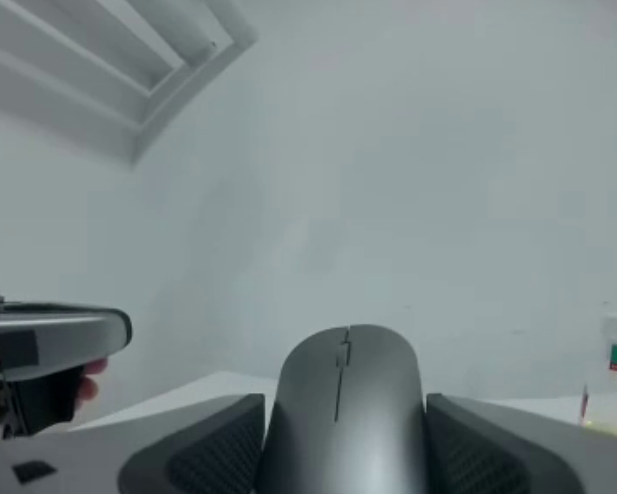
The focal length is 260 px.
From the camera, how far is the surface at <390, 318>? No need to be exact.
I'd say 23 inches.
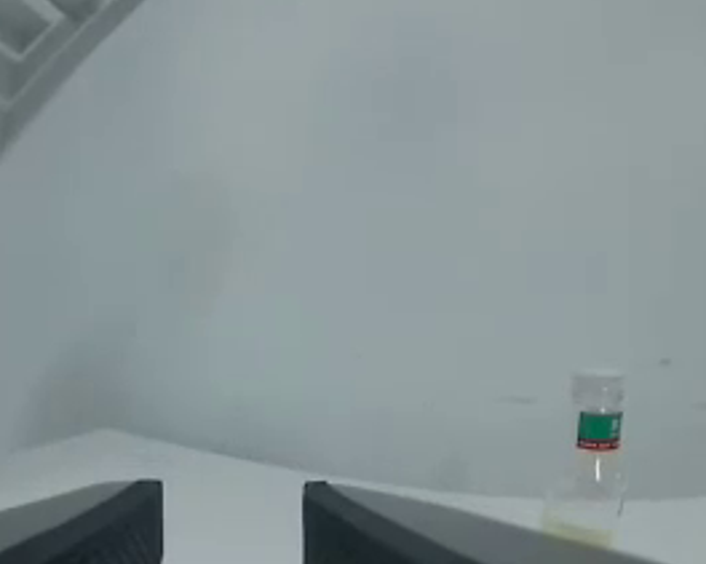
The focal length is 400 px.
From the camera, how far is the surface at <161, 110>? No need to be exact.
I'd say 30 inches.
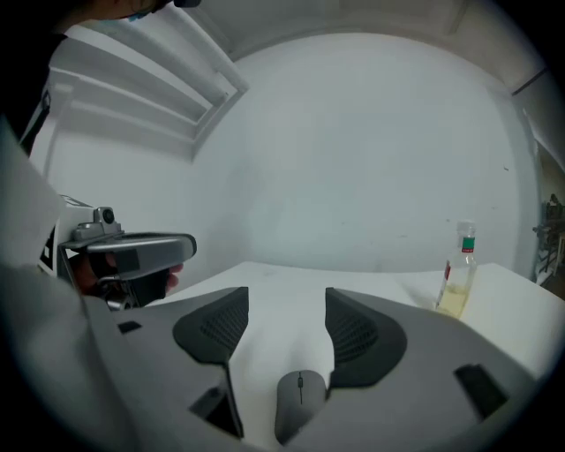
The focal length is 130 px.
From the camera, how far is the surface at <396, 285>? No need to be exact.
I'd say 12 inches.
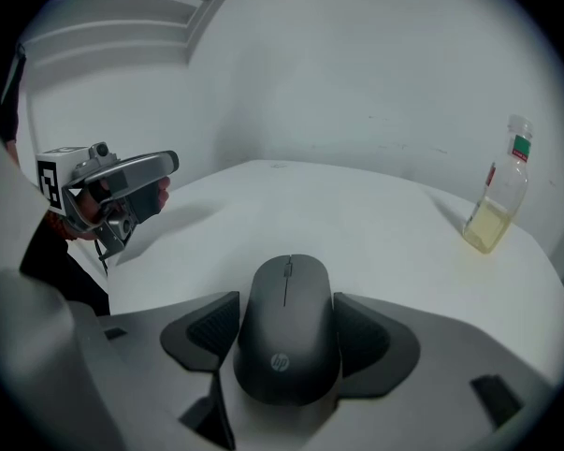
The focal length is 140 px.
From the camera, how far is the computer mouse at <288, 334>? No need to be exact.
I'd say 3 inches.
